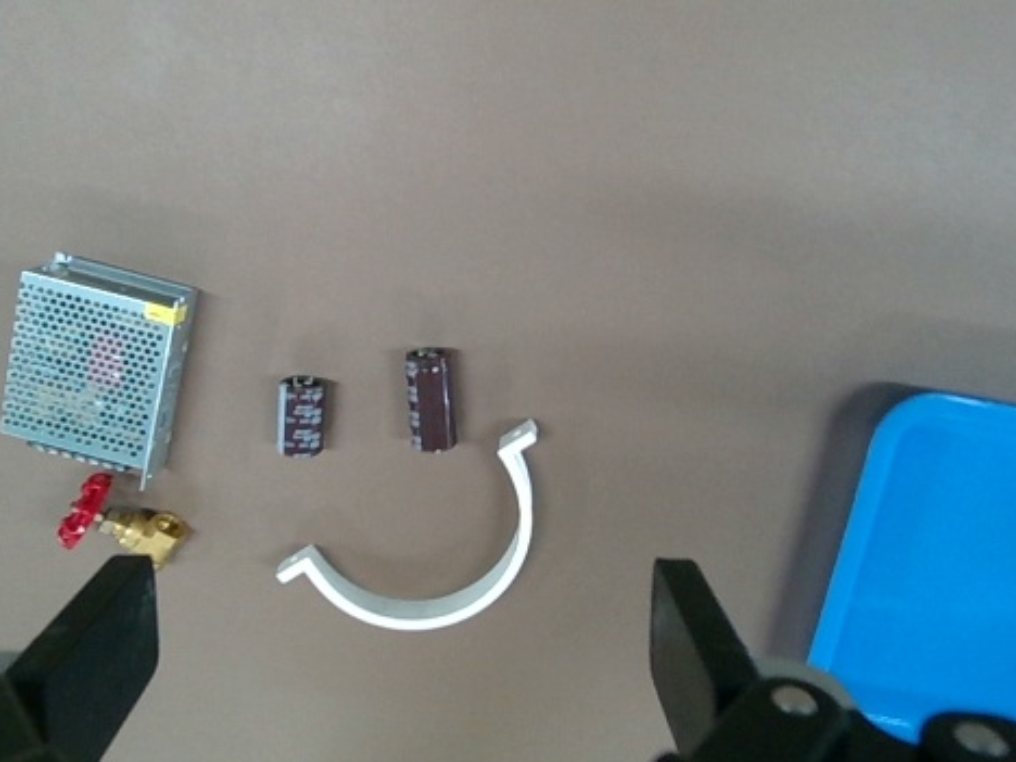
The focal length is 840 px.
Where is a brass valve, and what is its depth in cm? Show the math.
Pixel: (118, 519)
Endpoints: (109, 509), (176, 548)
Size in pixels = sqrt((176 - 109)**2 + (548 - 509)**2) = 78 px
Actual size ~ 5.4 cm
Distance from the camera = focal length * actual size / size in pixels = 840 * 5.4 / 78 = 58.2 cm
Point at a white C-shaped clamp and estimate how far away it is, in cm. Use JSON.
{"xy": [430, 613], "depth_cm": 56.5}
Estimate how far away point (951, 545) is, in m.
0.551
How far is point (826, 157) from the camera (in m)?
0.514
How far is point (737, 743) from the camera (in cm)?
9.6
